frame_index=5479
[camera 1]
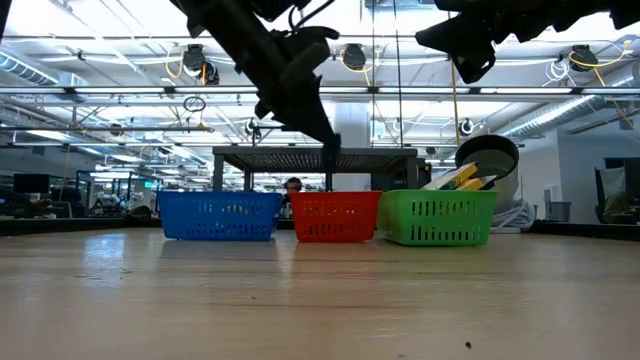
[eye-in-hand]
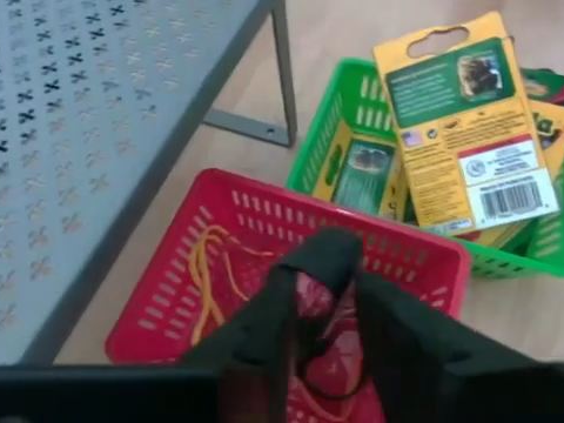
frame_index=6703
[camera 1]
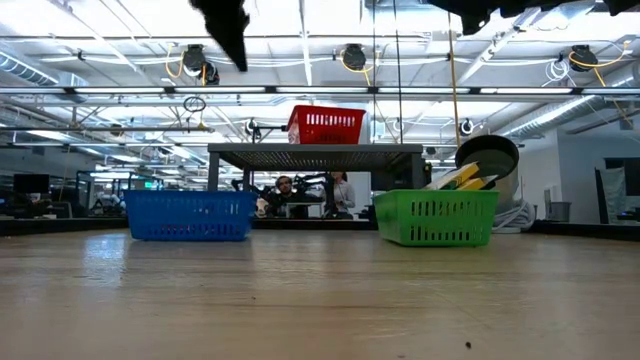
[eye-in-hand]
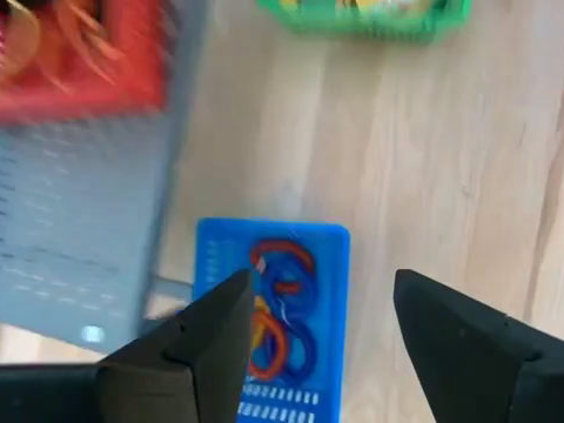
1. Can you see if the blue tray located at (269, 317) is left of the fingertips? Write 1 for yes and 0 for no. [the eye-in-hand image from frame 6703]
1
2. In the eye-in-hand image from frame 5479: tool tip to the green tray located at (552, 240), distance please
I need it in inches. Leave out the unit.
6.1
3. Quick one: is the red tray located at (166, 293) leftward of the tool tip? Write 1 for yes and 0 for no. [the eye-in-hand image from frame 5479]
1
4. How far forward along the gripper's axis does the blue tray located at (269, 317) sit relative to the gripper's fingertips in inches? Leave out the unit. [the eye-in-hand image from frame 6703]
6.6
